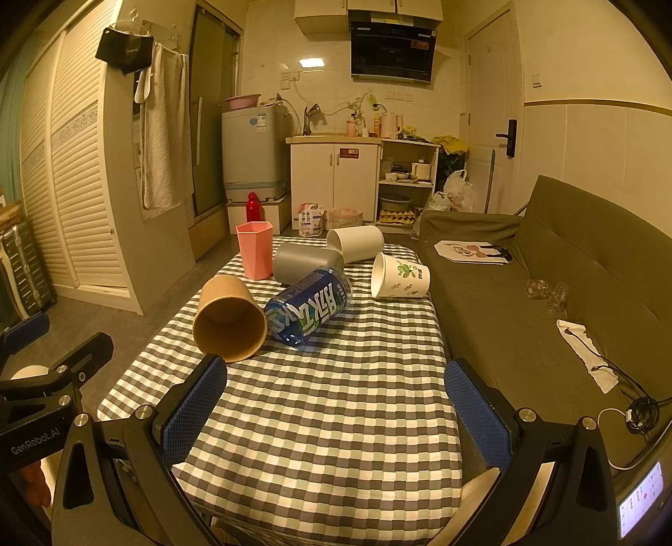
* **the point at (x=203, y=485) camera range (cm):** 14.4
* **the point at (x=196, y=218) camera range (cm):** 168.0
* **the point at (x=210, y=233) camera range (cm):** 188.1
